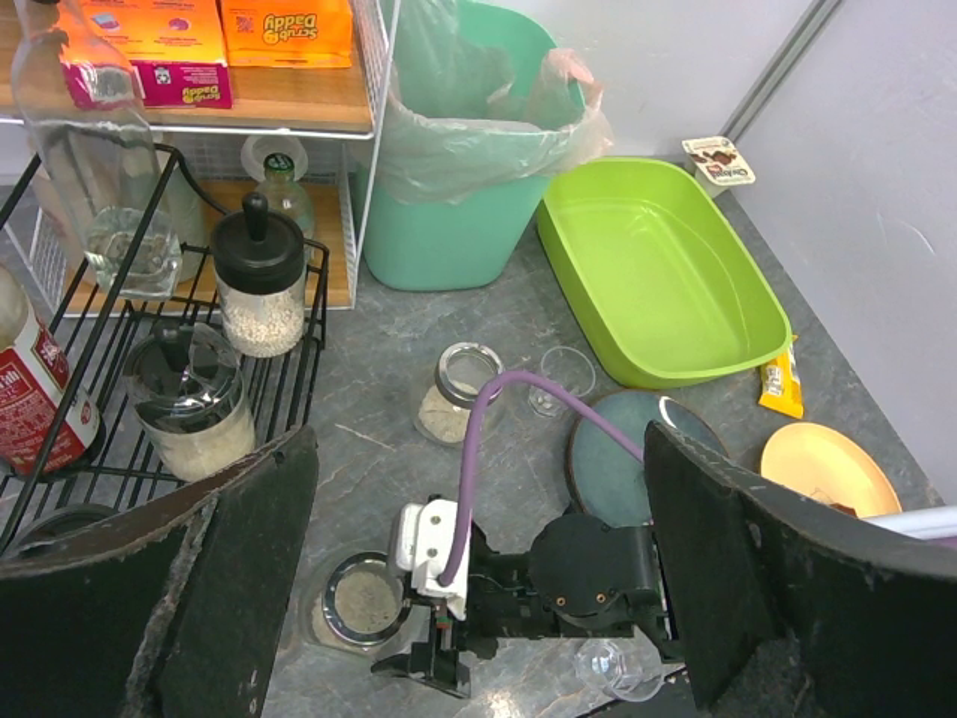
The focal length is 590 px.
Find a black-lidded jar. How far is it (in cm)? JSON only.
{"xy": [257, 246], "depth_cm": 39.7}
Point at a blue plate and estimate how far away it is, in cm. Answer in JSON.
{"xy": [606, 479], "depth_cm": 66.6}
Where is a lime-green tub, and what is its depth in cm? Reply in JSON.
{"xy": [676, 307], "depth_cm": 83.6}
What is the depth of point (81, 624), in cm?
6.2
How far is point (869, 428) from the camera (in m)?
0.820
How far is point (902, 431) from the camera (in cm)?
85.8
